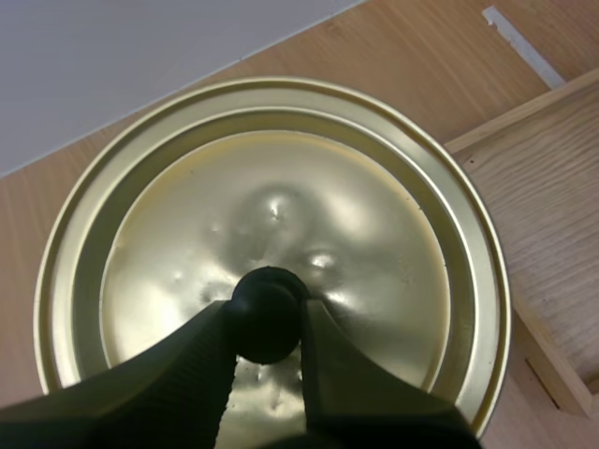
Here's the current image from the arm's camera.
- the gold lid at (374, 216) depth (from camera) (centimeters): 15
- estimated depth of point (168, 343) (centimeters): 9
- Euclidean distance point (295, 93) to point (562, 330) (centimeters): 20
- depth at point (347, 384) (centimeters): 6
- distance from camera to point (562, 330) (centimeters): 20
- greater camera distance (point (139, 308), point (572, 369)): point (572, 369)
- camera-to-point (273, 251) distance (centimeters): 15
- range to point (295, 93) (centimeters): 15
